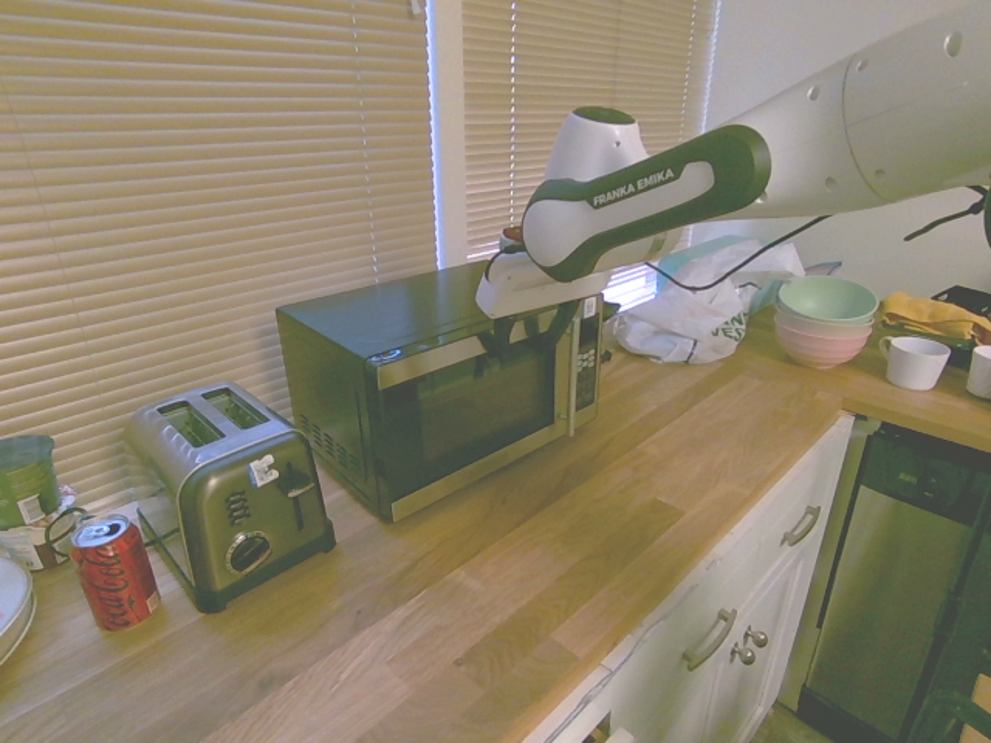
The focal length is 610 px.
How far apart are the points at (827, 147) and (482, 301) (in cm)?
41.7
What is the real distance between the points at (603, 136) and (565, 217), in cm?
12.8
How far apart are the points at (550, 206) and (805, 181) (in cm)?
21.8
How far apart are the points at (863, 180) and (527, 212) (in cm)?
28.6
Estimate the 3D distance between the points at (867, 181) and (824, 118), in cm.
5.3
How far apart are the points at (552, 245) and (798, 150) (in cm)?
22.0
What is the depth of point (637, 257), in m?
0.624
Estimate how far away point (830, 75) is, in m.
0.427
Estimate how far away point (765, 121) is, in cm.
44.3
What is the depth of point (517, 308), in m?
0.778
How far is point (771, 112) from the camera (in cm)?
44.4
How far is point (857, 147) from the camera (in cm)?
41.1
